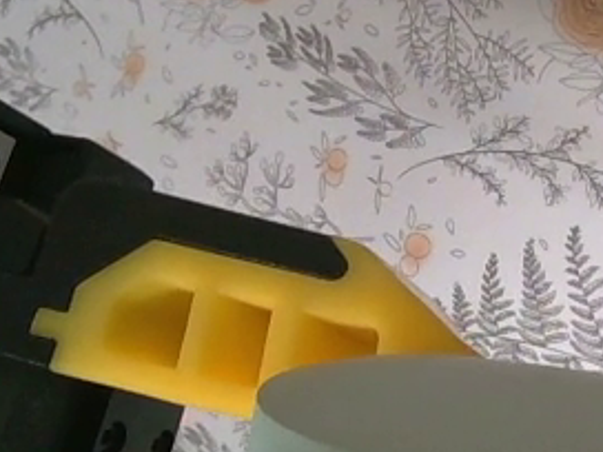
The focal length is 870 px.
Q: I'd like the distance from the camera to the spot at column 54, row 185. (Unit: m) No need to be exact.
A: Approx. 0.15 meters
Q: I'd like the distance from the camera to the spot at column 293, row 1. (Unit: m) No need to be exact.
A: Approx. 0.42 meters
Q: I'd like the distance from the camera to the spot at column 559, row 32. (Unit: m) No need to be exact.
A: Approx. 0.35 meters
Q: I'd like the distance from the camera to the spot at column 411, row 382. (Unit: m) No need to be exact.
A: Approx. 0.09 meters
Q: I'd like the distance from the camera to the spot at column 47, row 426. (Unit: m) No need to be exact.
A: Approx. 0.15 meters
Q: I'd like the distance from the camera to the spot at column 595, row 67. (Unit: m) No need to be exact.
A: Approx. 0.34 meters
